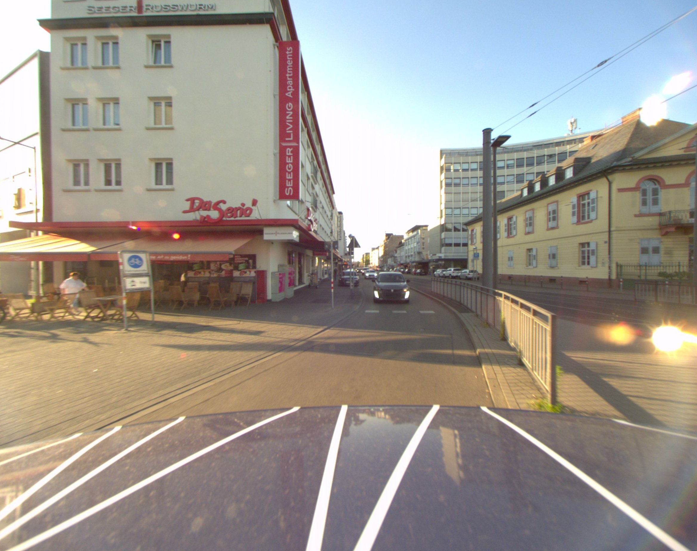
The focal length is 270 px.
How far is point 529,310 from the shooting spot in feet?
34.9

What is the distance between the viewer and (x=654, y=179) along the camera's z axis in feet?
63.5

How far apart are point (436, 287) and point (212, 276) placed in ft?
37.9

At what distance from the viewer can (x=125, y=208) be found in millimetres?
12272

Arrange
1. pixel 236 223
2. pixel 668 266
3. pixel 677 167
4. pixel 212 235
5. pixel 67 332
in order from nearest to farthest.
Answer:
pixel 67 332
pixel 236 223
pixel 212 235
pixel 668 266
pixel 677 167

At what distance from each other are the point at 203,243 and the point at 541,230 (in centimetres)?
3088

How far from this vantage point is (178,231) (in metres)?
11.4

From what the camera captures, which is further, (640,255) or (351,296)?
(640,255)

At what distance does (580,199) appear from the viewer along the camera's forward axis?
76.1ft

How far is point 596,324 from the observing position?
25.7ft

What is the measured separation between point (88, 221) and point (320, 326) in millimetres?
12674

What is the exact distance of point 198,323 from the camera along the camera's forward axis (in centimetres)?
854

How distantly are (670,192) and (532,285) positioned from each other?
1070cm

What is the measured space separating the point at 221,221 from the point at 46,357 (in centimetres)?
649

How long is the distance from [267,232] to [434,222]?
59582 millimetres

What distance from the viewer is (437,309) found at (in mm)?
11507

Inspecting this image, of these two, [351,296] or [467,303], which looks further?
[351,296]

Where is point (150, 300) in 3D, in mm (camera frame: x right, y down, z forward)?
(-7844, 984, 10592)

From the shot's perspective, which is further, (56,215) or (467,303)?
(56,215)

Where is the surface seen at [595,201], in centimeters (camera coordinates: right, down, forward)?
(1945, -586, 2157)

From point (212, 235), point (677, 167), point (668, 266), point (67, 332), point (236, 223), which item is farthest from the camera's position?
point (677, 167)

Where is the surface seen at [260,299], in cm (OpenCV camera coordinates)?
(-393, 105, 1196)

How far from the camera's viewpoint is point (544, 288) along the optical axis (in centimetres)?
2236
